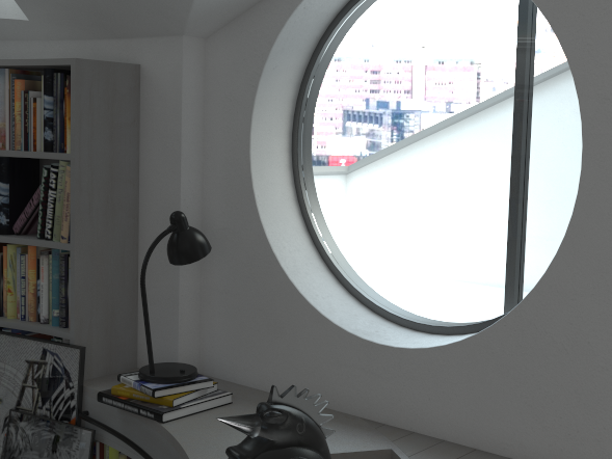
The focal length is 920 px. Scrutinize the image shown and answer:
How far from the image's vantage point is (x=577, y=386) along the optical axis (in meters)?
2.96

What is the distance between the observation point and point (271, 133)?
3937 mm

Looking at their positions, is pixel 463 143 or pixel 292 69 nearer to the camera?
pixel 292 69

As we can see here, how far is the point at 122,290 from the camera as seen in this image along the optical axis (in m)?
4.10

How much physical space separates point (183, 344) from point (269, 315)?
457 millimetres

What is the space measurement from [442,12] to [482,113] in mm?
11557

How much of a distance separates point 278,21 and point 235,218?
85 centimetres

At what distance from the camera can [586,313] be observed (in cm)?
292

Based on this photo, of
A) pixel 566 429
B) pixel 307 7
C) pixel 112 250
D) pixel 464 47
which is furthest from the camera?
pixel 464 47

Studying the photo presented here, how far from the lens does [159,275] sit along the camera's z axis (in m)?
4.07

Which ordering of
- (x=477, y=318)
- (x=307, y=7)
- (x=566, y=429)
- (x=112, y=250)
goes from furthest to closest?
1. (x=477, y=318)
2. (x=112, y=250)
3. (x=307, y=7)
4. (x=566, y=429)

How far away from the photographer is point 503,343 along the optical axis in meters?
3.12

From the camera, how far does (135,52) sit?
4082 millimetres

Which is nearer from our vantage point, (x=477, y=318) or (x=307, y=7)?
(x=307, y=7)

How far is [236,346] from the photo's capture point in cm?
397

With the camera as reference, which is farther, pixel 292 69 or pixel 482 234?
pixel 482 234

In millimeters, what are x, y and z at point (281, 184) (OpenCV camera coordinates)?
(-107, -195, 3980)

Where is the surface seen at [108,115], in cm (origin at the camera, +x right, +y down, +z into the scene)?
(-84, -49, 396)

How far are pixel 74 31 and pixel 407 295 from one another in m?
19.1

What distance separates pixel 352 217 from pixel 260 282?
20.2 m

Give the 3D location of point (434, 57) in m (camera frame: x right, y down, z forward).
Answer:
(4.75, -6.34, 33.74)

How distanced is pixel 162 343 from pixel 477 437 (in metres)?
1.53

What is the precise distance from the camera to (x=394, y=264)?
23.7m
